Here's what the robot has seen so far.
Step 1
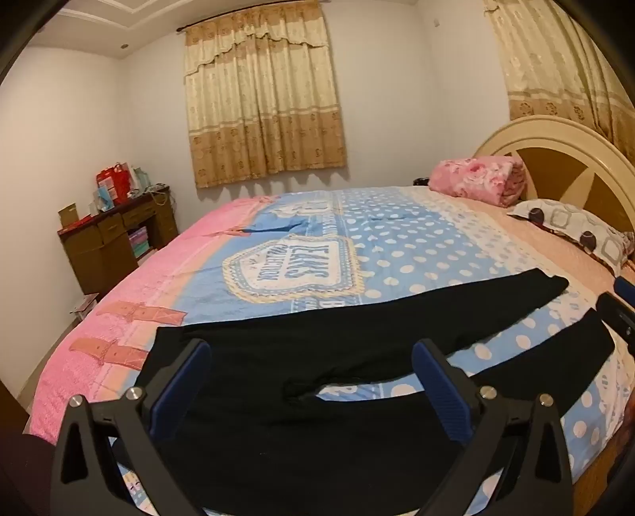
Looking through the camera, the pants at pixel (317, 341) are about 0.340 m away.
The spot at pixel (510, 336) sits 0.276 m from the camera.
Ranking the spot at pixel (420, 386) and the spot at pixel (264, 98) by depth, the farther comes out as the spot at pixel (264, 98).
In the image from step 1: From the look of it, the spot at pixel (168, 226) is 2.159 m from the camera.
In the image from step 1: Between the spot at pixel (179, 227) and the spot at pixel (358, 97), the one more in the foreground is the spot at pixel (358, 97).
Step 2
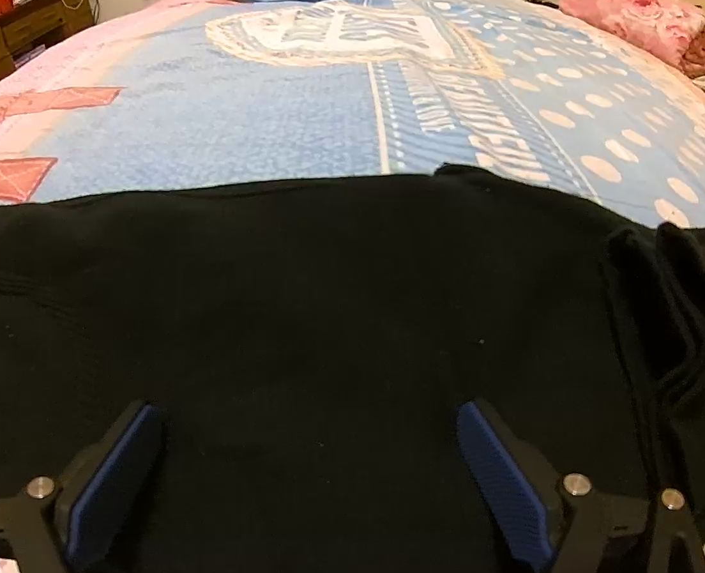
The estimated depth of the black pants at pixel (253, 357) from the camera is 0.105 m.
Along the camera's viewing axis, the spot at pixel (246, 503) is 0.082 m out.
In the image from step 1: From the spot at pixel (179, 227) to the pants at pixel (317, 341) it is 2.586 m.
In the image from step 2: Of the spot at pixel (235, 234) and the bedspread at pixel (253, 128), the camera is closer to the spot at pixel (235, 234).
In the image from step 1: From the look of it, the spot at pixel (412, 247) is 0.594 m from the camera.
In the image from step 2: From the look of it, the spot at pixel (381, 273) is 0.123 m from the camera.
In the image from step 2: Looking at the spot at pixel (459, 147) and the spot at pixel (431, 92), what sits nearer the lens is the spot at pixel (459, 147).
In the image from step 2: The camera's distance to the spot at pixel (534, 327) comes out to 0.120 m.
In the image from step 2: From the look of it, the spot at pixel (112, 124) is 0.225 m from the camera.
